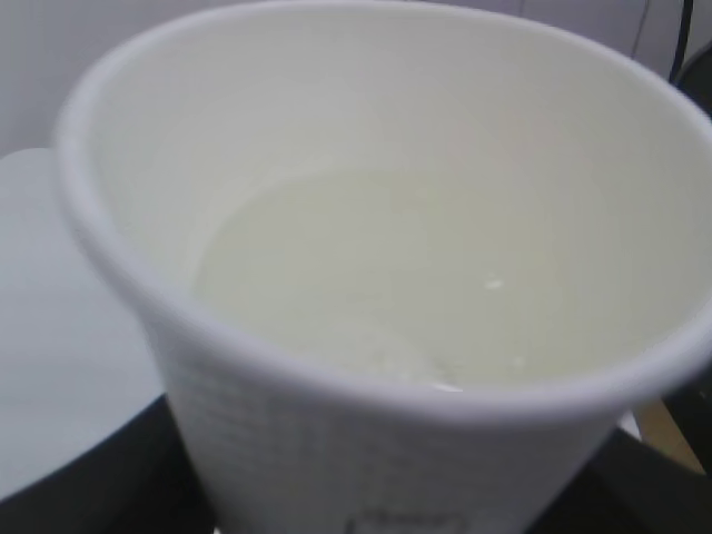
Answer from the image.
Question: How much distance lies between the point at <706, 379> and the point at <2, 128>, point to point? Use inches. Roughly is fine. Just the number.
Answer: 24

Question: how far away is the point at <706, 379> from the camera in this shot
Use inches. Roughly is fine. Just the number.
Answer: 13

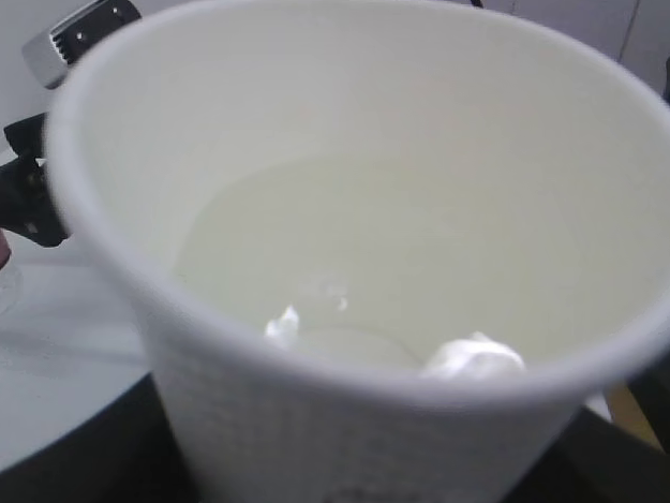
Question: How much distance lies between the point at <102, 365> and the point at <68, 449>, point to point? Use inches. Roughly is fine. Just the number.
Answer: 12

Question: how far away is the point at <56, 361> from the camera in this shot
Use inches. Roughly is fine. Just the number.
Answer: 14

